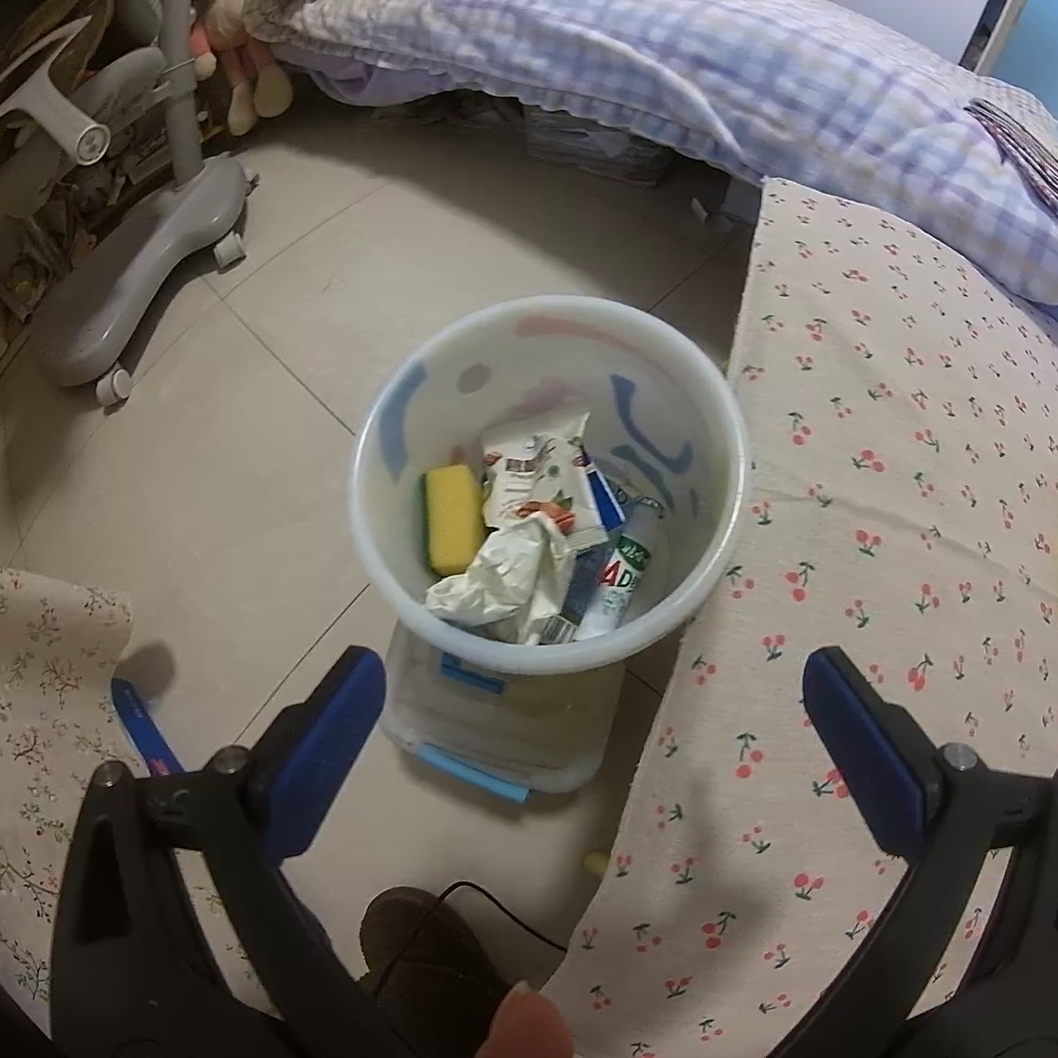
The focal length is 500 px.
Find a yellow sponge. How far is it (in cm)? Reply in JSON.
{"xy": [452, 522], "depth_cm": 26.8}
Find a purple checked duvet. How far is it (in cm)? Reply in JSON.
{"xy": [776, 107], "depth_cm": 36.3}
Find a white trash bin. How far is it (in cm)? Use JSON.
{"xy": [699, 587], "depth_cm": 19.4}
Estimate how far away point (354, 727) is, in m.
0.087
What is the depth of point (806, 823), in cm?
16.3
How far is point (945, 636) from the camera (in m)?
0.194
